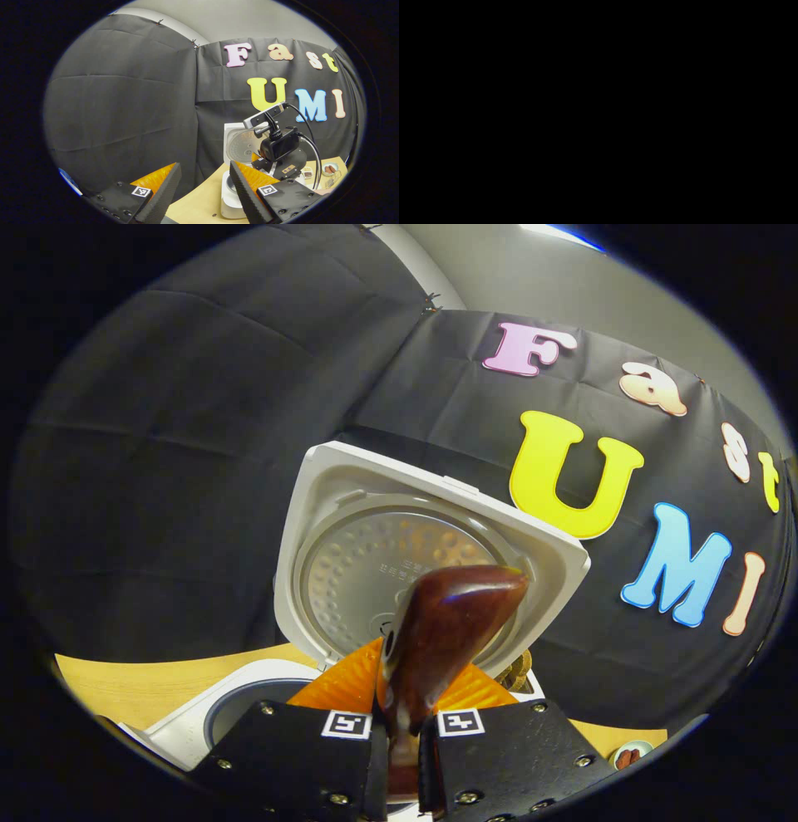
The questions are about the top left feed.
Question: please estimate depth for the surface at (173, 98)
Report lengths in centimetres. A rough figure will do. Don't use digits.
Answer: eighty-eight centimetres

Question: How far is the surface at (210, 190) from where the picture was taken? Report lengths in centimetres. A rough figure will do. Don't use digits.
Answer: forty-three centimetres

Question: Let me know the depth of the surface at (208, 72). Report lengths in centimetres. A rough figure will do. Don't use digits.
Answer: one hundred ten centimetres

Question: Is the surface at (206, 175) located more distant from the camera compared to the surface at (156, 128)? Yes or no?
Answer: yes

Question: In this image, is the surface at (192, 119) over 60 centimetres away from the camera? Yes or no?
Answer: yes

Question: Give me the range from the camera to the surface at (237, 39). Report lengths in centimetres. A rough figure will do. Don't use digits.
Answer: ninety-four centimetres

Question: what is distance between the surface at (208, 72) and the surface at (210, 190)
Report lengths in centimetres. A rough figure will do. Don't use digits.
Answer: one hundred seventeen centimetres

